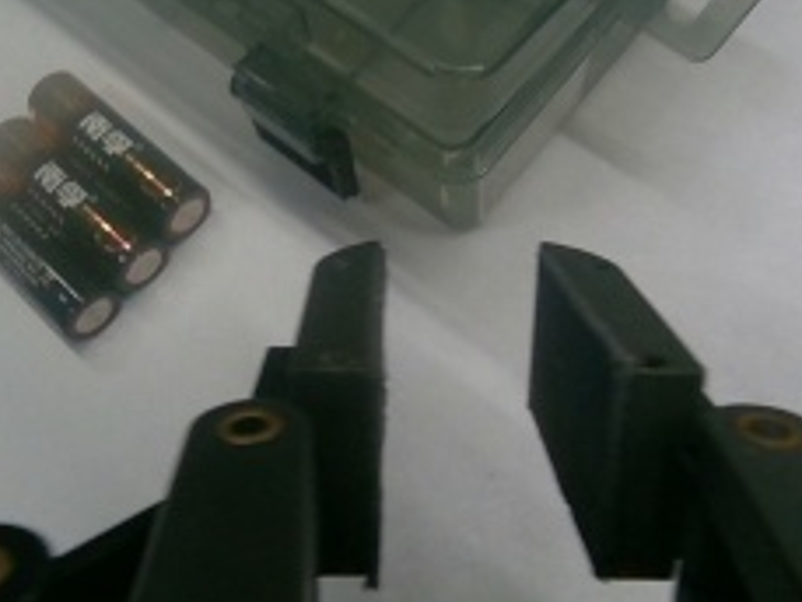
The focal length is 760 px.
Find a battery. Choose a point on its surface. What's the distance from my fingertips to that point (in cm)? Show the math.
Where the fingertips would meet: at (451, 320), depth ≈ 11.2 cm
Battery: at (61, 285), depth ≈ 15.8 cm
Forward = object depth - fingertip depth = 15.8 - 11.2 = 4.6 cm
Right of the fingertips ≈ -7.7 cm
Down from the fingertips ≈ -0.4 cm
Straight-line distance = sqrt(forward^2 + right^2 + down^2) = sqrt(4.6^2 + (-7.7)^2 + (-0.4)^2) = 9.0 cm
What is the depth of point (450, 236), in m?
0.165
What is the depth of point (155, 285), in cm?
17.0
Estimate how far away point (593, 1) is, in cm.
12.4
